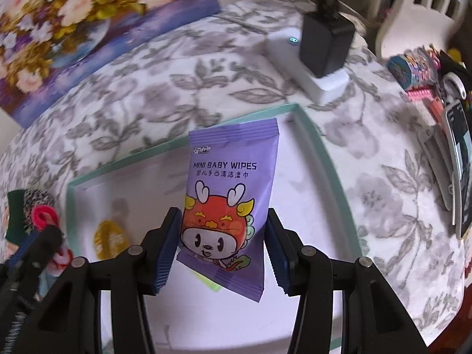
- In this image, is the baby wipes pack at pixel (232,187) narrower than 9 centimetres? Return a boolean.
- True
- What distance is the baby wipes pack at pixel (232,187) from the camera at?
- About 10.6 centimetres
